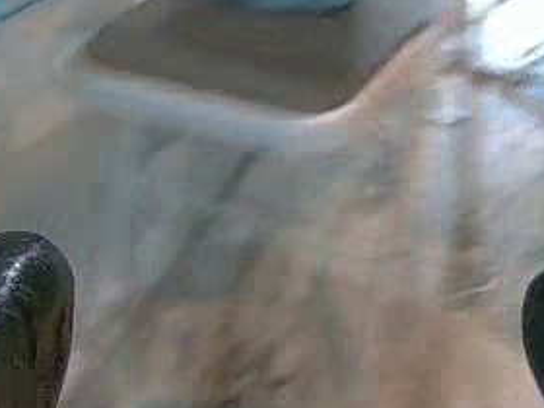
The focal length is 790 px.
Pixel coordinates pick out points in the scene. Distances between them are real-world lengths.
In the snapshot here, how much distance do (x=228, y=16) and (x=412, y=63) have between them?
0.213m

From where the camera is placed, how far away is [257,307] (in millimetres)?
1055

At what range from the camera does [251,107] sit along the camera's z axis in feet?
2.576

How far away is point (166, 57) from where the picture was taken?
0.828 m

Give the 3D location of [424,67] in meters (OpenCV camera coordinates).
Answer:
(0.153, -0.136, 0.805)

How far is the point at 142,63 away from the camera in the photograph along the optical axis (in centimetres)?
83.9

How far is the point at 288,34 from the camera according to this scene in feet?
2.762

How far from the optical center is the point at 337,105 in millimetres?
754

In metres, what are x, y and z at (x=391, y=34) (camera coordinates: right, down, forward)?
(0.124, -0.176, 0.836)

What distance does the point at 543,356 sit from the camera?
101mm

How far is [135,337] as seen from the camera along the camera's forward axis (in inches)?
40.52

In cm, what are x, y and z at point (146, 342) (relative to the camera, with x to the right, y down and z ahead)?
(-16.2, 18.0, 102.2)

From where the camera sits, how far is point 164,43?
844mm
